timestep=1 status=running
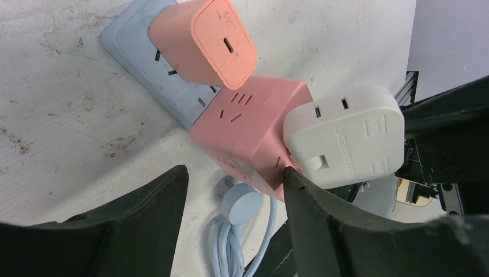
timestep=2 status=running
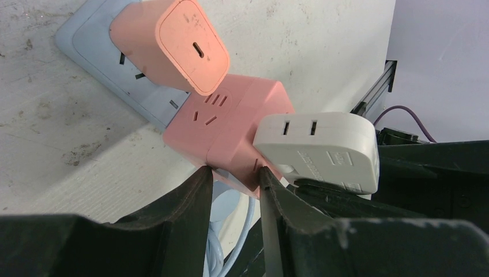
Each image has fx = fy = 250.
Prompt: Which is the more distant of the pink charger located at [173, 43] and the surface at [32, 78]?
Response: surface at [32, 78]

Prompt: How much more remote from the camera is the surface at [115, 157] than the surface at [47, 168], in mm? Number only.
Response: 29

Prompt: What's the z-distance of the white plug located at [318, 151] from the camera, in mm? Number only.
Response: 118

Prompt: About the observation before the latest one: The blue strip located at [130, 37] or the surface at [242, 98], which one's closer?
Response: blue strip located at [130, 37]

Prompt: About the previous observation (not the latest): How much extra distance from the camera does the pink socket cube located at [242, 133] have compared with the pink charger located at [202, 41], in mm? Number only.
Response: 29

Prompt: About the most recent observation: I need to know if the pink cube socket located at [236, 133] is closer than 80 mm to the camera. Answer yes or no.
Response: no

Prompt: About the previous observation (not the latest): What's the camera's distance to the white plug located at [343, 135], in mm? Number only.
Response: 126

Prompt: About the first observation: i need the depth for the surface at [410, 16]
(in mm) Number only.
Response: 510

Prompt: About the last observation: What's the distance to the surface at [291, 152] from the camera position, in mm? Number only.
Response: 127

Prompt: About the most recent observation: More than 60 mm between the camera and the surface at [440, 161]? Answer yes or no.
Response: yes

